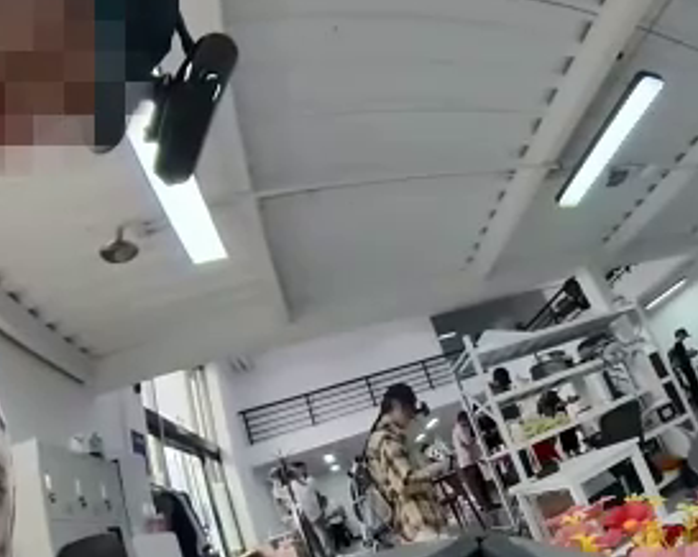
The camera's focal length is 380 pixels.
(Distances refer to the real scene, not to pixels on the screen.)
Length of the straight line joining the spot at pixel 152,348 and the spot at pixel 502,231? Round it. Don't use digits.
Three hundred thirty-nine centimetres.

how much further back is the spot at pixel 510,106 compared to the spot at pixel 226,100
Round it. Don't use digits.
Fifty-four centimetres.

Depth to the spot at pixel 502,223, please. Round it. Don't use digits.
Three hundred twenty-five centimetres.

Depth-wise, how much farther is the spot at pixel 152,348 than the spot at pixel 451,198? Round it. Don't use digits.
Sixty-five centimetres.

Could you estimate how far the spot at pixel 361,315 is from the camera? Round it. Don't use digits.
Three hundred eighty-nine centimetres.

